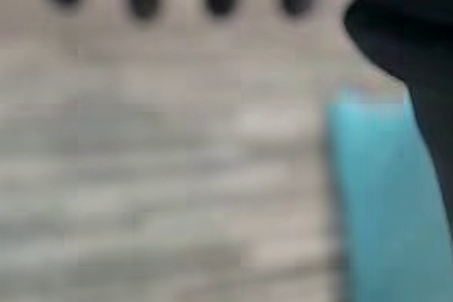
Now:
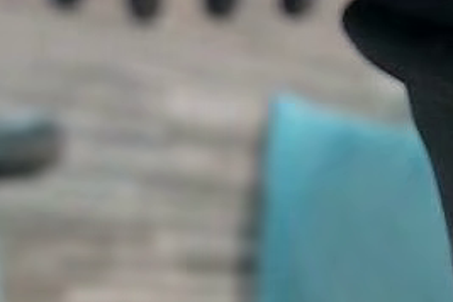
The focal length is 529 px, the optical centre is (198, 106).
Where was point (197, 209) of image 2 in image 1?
[284, 220]
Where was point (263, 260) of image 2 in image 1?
[353, 255]
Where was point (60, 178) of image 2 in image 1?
[159, 218]
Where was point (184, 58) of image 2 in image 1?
[243, 80]
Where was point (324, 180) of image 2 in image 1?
[390, 170]
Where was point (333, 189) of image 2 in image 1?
[400, 176]
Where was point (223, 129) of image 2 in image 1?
[291, 140]
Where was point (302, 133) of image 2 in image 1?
[362, 129]
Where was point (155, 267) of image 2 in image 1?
[258, 281]
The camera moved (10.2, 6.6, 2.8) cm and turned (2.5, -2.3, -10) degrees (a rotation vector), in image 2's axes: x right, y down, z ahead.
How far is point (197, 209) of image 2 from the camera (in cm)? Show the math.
Same point in image 1: (284, 220)
Lens distortion: small
Without the rotation = (284, 220) rotated by (-2.5, 2.3, 10) degrees = (283, 261)
Disparity in x = 283 - 197 = 86 px
Pixels from centre = 283 - 198 = 85 px
Depth = (focal length * move right - pixels from centre * move ahead) / disparity = (529 * 10.2 - 85 * 2.8) / 86 = (5395.8 - 238) / 86 = 5157.8 / 86 = 60.0 cm
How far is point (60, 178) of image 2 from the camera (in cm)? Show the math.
Same point in image 1: (159, 218)
Lens distortion: small
Without the rotation = (159, 218) rotated by (-2.5, 2.3, 10) degrees = (159, 235)
Disparity in x = 159 - 60 = 99 px
Pixels from centre = 159 - 198 = -39 px
Depth = (focal length * move right - pixels from centre * move ahead) / disparity = (529 * 10.2 - (-39) * 2.8) / 99 = (5395.8 - (-109.2)) / 99 = 5505 / 99 = 55.6 cm
